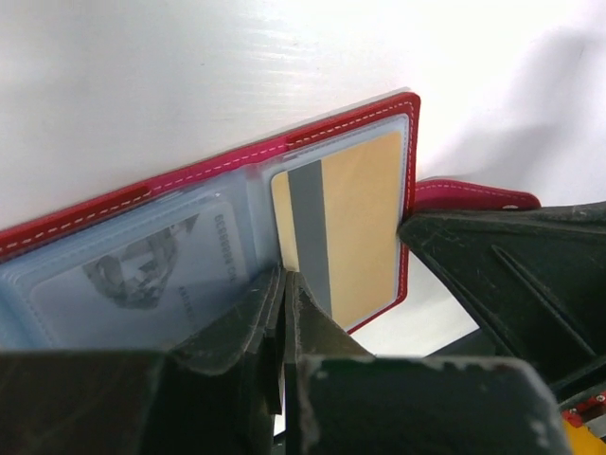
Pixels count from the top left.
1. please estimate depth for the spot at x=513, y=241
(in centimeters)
15.2 centimeters
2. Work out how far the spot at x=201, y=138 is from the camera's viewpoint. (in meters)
0.113 meters
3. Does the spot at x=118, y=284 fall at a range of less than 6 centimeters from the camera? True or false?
false
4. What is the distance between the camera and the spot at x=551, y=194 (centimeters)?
26.3 centimeters
